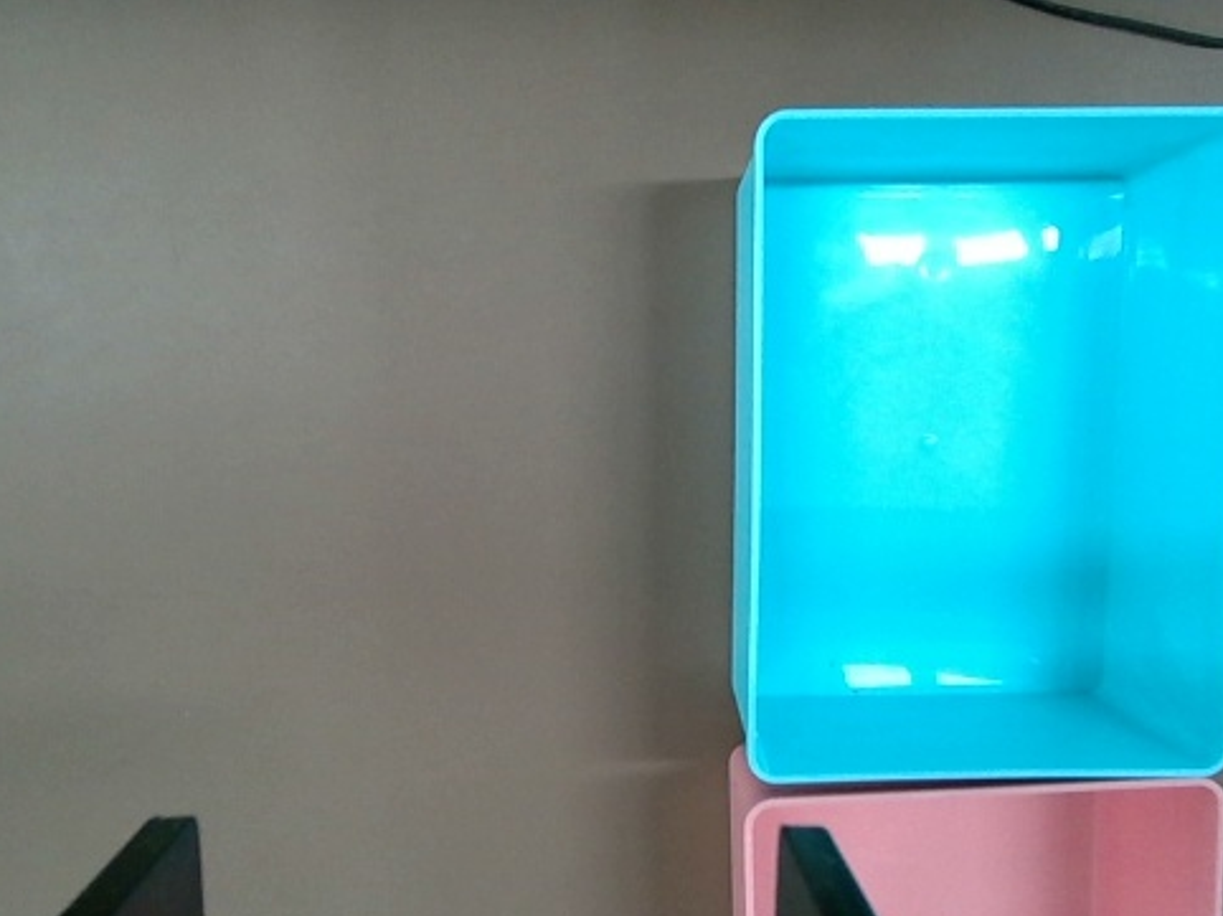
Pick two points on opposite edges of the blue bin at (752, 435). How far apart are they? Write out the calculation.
True span ≈ 32.0 cm
Edge pixels: (1006, 110), (1006, 780)
Span in pixels = 780 - 110 = 670 px
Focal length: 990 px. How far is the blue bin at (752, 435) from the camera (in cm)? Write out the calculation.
Distance = focal length · true span / span in pixels = 990 · 32.0 / 670 = 47.3 cm
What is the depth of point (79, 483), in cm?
56.9
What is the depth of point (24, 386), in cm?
56.3
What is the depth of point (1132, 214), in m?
0.544
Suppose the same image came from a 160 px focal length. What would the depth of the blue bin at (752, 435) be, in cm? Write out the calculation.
Distance = focal length · true span / span in pixels = 160 · 32.0 / 670 = 7.6 cm
